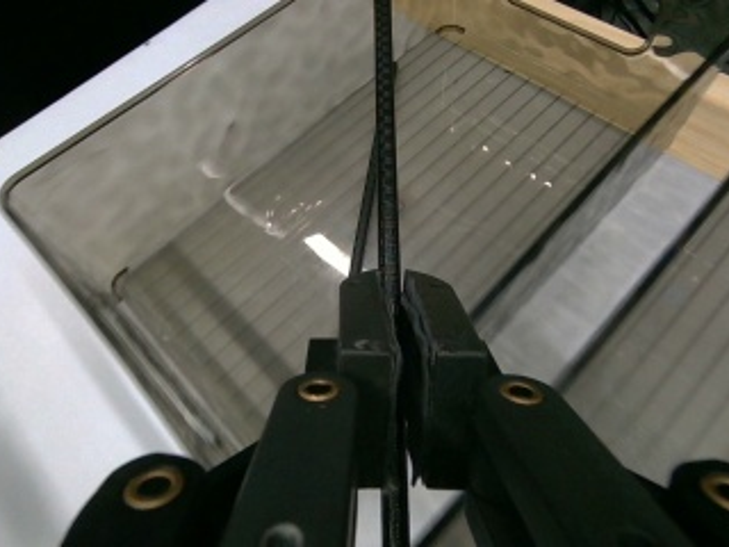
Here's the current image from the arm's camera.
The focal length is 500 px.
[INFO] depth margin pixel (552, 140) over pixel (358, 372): 7.3 inches
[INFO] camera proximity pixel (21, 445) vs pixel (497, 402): pixel (497, 402)
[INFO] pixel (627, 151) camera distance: 6.4 inches
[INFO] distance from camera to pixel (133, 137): 7.9 inches
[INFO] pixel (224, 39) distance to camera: 8.2 inches
